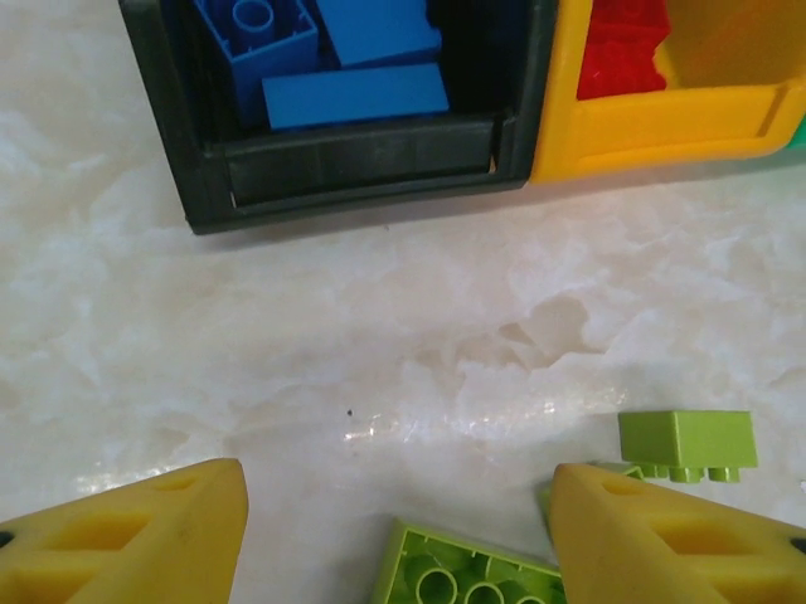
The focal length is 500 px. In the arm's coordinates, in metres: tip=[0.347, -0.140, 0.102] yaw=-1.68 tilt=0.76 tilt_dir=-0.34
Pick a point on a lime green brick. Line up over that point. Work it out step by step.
Lime green brick: pixel (430, 566)
Spot straight below the gripper: (346, 469)
Error right in the image ≈ 0.025 m
Error up in the image ≈ -0.028 m
Image right, in the arm's axes = (cos(yaw), sin(yaw)) = (cos(-1.68), sin(-1.68)) = (-0.109, -0.994)
Image up, in the arm's axes = (-sin(yaw), cos(yaw)) = (0.994, -0.109)
Move = error right · image right + error up · image up = 0.025 · (-0.109, -0.994) + (-0.028) · (0.994, -0.109) = (-0.031, -0.022) m
Goal = tip + move = (0.347, -0.140) + (-0.031, -0.022) = (0.316, -0.162) m
Distance to move = √((-0.031)² + (-0.022)²) = 0.038 m
Lined up before the move (within 0.02 m)? 0.038 ≥ 0.02, so no
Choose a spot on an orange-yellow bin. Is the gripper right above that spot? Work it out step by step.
Orange-yellow bin: pixel (732, 59)
Spot straight below the gripper: (346, 469)
Error right in the image ≈ 0.157 m
Error up in the image ≈ 0.170 m
Image right, in the arm's axes = (cos(yaw), sin(yaw)) = (cos(-1.68), sin(-1.68)) = (-0.109, -0.994)
Image up, in the arm's axes = (-sin(yaw), cos(yaw)) = (0.994, -0.109)
Move = error right · image right + error up · image up = 0.157 · (-0.109, -0.994) + 0.170 · (0.994, -0.109) = (0.152, -0.175) m
Goal = tip + move = (0.347, -0.140) + (0.152, -0.175) = (0.499, -0.315) m
Distance to move = √(0.152² + (-0.175)²) = 0.232 m
Lined up (within 0.02 m)? 0.232 ≥ 0.02, so no
